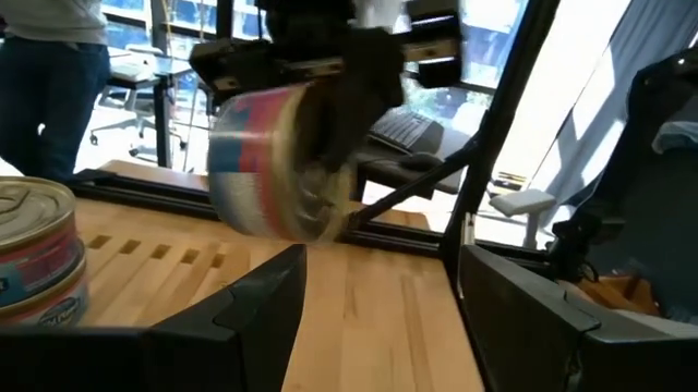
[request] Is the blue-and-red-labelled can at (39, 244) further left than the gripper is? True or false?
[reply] True
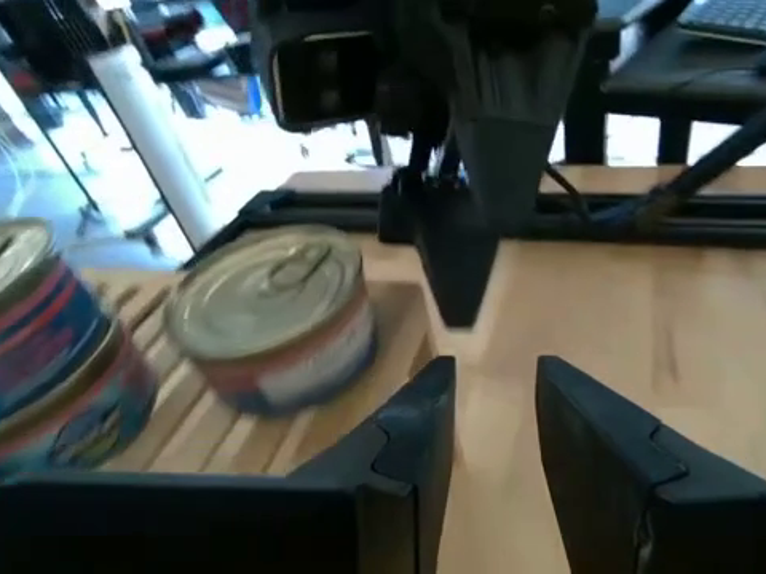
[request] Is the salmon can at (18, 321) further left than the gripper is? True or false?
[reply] True
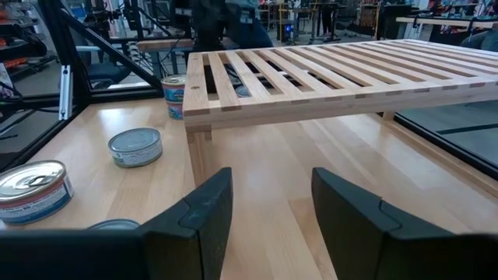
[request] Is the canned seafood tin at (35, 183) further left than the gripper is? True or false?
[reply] True
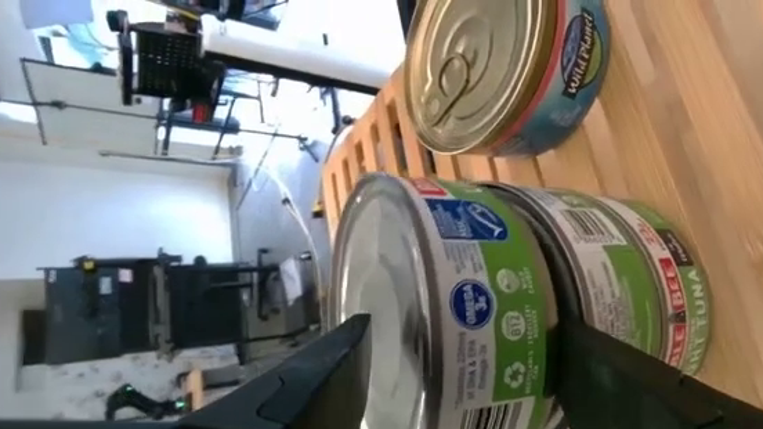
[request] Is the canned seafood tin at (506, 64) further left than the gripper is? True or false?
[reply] False
